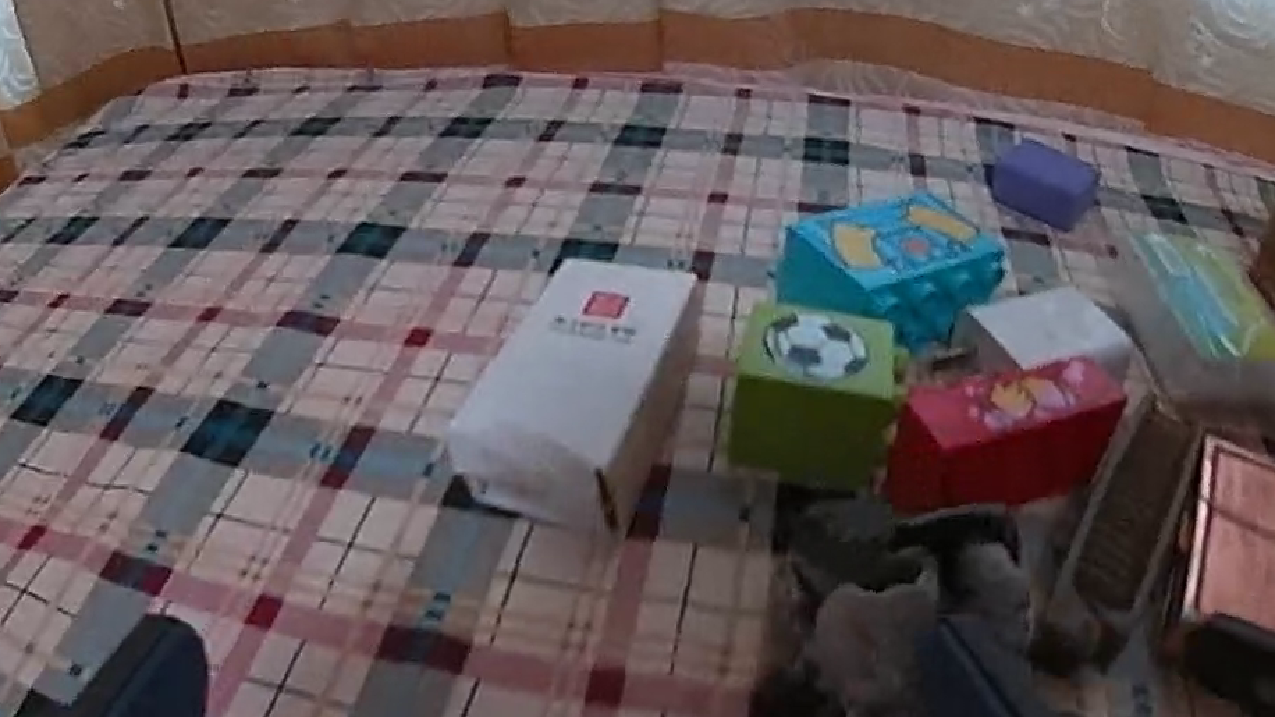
- Suppose a pointer is wrongly resting on the red block at (1009, 436) instead of the green football block at (816, 379). To fix it, should it slide left or right in the picture? Return JSON.
- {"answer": "left"}
- If the red block at (1009, 436) slid sideways at a constant speed, which way, right or left, would get it out of the photo sooner? Return JSON.
- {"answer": "right"}
- Which direction, left or right as seen in the image, should the small purple block at (1048, 184) be nudged to get it farther from the green football block at (816, 379)? Return JSON.
- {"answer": "right"}
- If every pixel's x were replaced by width minus x, which side would the small purple block at (1048, 184) land on, left or right? Return JSON.
- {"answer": "left"}
